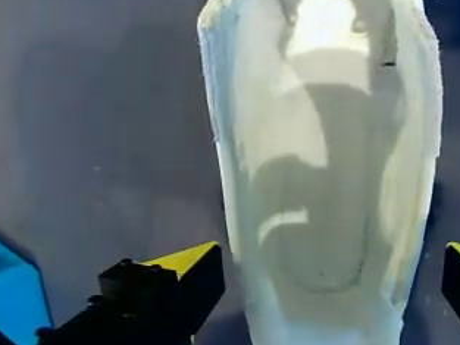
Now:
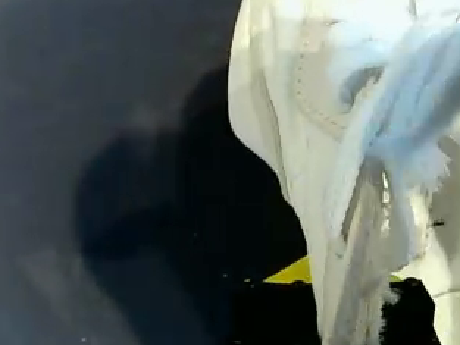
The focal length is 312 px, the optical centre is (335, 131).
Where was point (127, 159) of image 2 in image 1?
[169, 19]
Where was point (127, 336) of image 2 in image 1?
[131, 164]
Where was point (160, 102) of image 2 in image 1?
out of view
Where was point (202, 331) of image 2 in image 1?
[191, 158]
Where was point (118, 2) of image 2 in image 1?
out of view
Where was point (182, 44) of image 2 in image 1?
out of view
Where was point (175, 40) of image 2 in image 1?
out of view
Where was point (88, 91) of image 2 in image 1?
out of view
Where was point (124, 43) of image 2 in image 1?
out of view
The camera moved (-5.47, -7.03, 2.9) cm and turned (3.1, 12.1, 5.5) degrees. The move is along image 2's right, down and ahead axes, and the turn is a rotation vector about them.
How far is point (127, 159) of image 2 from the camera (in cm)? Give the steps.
In image 1: (169, 19)
Lens distortion: too large to triangulate
Estimated depth ≈ 13.2 cm
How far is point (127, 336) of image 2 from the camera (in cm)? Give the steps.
In image 1: (131, 164)
Lens distortion: too large to triangulate
Estimated depth ≈ 11.8 cm
